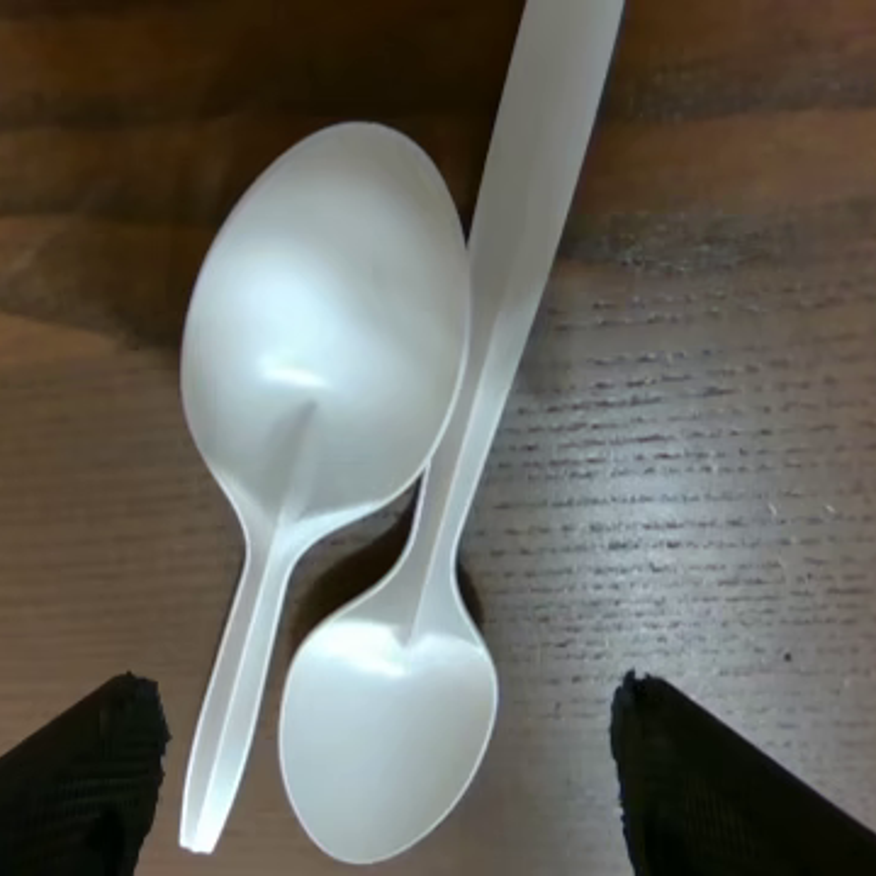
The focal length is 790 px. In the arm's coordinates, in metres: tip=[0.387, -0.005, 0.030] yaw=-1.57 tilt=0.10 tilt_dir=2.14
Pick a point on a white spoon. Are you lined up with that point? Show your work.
White spoon: at (327, 329)
Where the gripper would land: (390, 546)
Error right in the image ≈ -0.009 m
Error up in the image ≈ 0.038 m
Image right, in the arm's axes = (cos(yaw), sin(yaw)) = (cos(-1.57), sin(-1.57)) = (0.001, -1.000)
Image up, in the arm's axes = (-sin(yaw), cos(yaw)) = (1.000, 0.001)
Move = error right × image right + error up × image up = -0.009 × (0.001, -1.000) + 0.038 × (1.000, 0.001) = (0.038, 0.009) m
Target = tip + move = (0.387, -0.005) + (0.038, 0.009) = (0.425, 0.004) m
Length of the move = √(0.038² + 0.009²) = 0.039 m
Lined up (within 0.02 m)? 0.039 ≥ 0.02, so no
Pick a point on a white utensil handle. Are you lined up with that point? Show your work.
White utensil handle: at (563, 47)
Where the gripper would land: (390, 546)
Error right in the image ≈ 0.018 m
Error up in the image ≈ 0.071 m
Image right, in the arm's axes = (cos(yaw), sin(yaw)) = (cos(-1.57), sin(-1.57)) = (0.001, -1.000)
Image up, in the arm's axes = (-sin(yaw), cos(yaw)) = (1.000, 0.001)
Move = error right × image right + error up × image up = 0.018 × (0.001, -1.000) + 0.071 × (1.000, 0.001) = (0.071, -0.018) m
Target = tip + move = (0.387, -0.005) + (0.071, -0.018) = (0.458, -0.023) m
Length of the move = √(0.071² + (-0.018)²) = 0.073 m
Lined up (within 0.02 m)? 0.073 ≥ 0.02, so no
